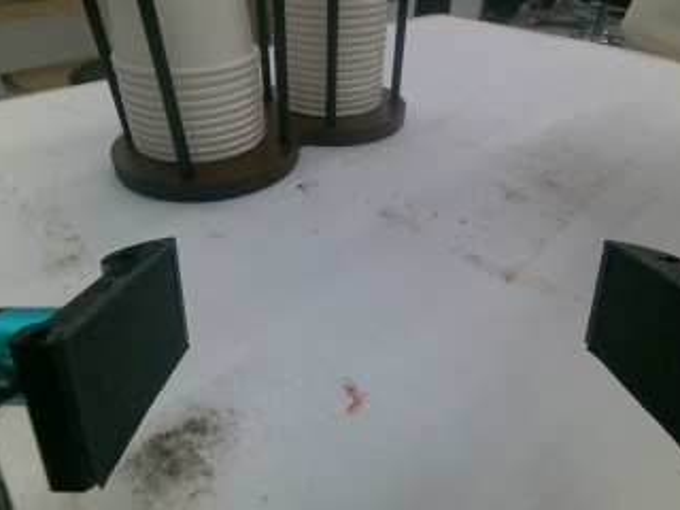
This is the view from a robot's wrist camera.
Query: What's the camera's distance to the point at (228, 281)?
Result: 7.6 in
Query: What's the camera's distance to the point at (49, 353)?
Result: 2.4 in
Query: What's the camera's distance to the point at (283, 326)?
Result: 6.8 in
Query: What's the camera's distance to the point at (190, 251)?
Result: 8.1 in
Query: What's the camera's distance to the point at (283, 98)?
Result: 10.3 in
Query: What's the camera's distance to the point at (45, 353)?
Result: 2.4 in
